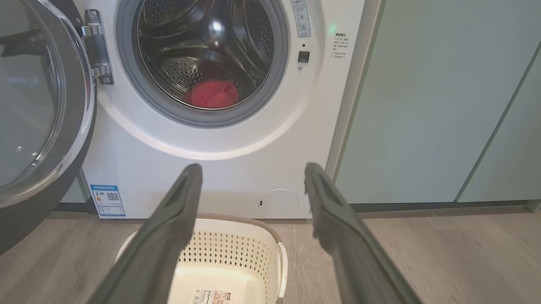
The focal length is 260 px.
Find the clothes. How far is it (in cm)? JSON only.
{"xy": [211, 96], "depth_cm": 57.9}
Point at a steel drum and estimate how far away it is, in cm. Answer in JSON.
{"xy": [208, 41], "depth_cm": 52.3}
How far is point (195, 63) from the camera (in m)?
0.545
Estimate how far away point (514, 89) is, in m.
0.618
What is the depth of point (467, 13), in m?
0.516
